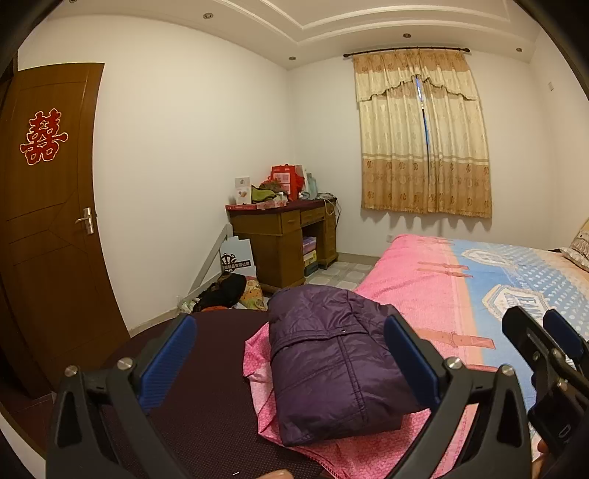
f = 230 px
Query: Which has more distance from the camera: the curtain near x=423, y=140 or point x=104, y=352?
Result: the curtain near x=423, y=140
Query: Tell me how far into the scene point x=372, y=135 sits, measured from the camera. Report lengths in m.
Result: 2.081 m
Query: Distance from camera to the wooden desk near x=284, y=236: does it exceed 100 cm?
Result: yes
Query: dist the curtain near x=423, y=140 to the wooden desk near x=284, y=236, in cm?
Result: 174.0 cm
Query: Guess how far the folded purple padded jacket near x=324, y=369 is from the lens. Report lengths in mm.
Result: 261 mm
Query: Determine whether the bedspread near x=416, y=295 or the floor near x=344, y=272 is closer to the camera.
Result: the bedspread
